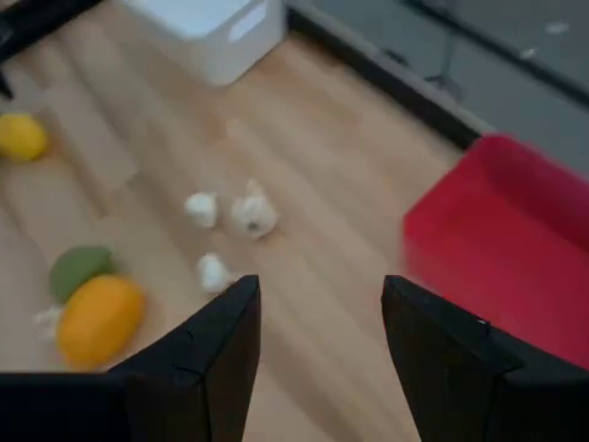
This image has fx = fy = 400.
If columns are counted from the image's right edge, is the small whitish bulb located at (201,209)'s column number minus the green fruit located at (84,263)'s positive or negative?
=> negative
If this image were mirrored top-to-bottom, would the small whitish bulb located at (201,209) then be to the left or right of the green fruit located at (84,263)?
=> right
